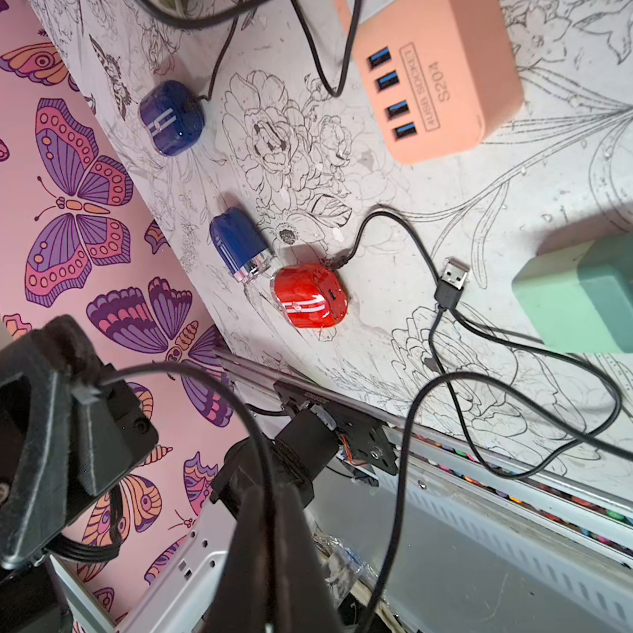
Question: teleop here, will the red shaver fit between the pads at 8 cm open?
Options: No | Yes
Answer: Yes

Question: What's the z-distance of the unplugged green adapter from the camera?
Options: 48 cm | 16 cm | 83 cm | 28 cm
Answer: 16 cm

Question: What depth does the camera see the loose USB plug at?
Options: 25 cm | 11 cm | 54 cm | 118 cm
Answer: 25 cm

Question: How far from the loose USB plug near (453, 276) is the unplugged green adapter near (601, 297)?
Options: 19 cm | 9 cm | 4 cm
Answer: 9 cm

